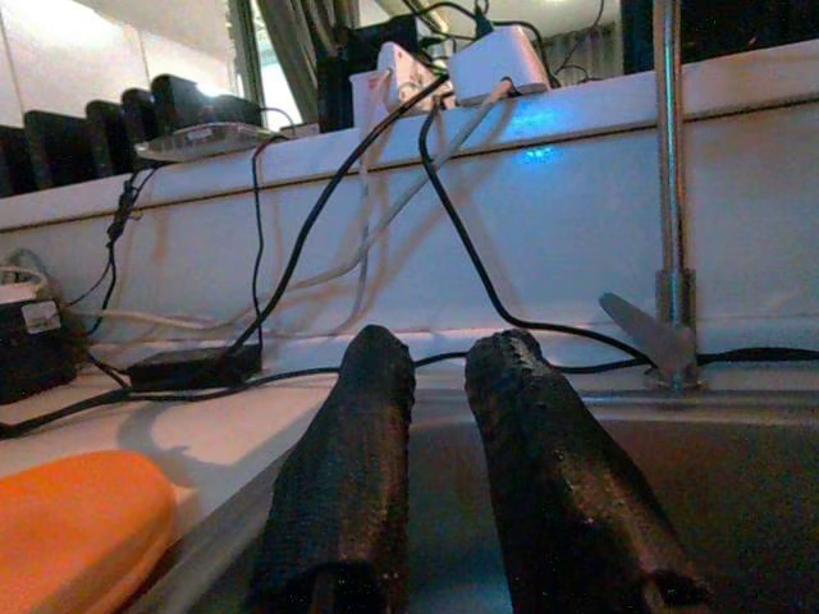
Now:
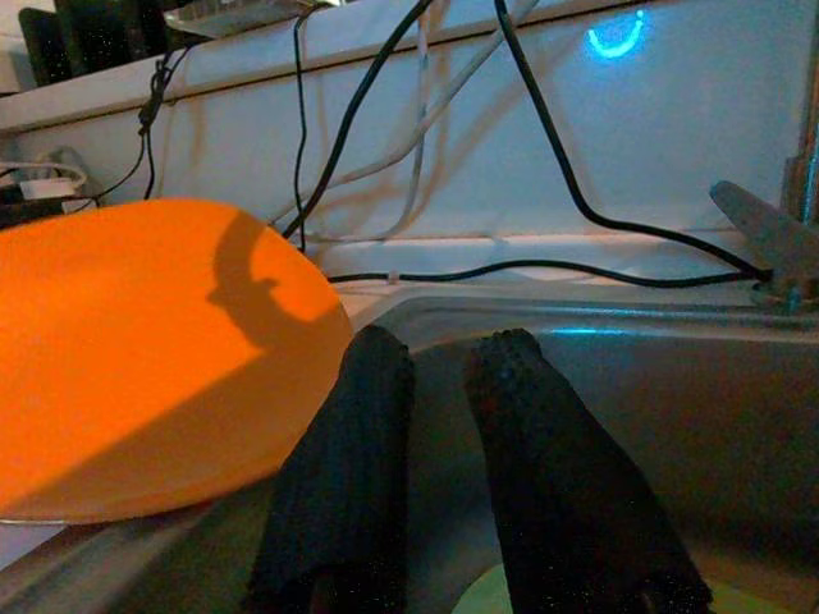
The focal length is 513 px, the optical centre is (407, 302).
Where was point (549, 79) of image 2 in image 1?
[470, 202]
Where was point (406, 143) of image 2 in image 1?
[353, 258]
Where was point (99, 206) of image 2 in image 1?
[58, 306]
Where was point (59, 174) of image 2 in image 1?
[17, 278]
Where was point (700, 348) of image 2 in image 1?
[603, 427]
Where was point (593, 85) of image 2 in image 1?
[505, 207]
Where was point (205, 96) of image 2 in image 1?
[168, 208]
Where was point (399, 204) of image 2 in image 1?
[348, 302]
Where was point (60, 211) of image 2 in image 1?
[19, 314]
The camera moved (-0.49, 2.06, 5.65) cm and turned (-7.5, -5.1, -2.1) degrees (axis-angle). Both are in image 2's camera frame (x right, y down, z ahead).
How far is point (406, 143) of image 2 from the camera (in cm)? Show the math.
Same point in image 1: (353, 258)
Lens distortion: small
Without the rotation = (353, 258) rotated by (7.5, 5.1, 2.1) degrees = (401, 188)
Parallax in y = 188 - 143 = 45 px
Pixels from centre = 188 - 302 = -114 px
Depth = (focal length * move down - pixels from centre * move ahead) / parallax = (513 * 2.06 - (-114) * 5.65) / 45 = (1056.78 - (-644.1)) / 45 = 1700.88 / 45 = 37.8 cm
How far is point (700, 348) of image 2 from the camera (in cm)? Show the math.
Same point in image 1: (603, 427)
Lens distortion: small
Without the rotation = (603, 427) rotated by (7.5, 5.1, 2.1) degrees = (648, 369)
Parallax in x = 648 - 700 = -52 px
Pixels from centre = 648 - 407 = 241 px
Depth = (focal length * move right - pixels from centre * move ahead) / parallax = (513 * (-0.49) - 241 * 5.65) / (-52) = (-251.37 - 1361.65) / (-52) = -1613.02 / (-52) = 31.0 cm
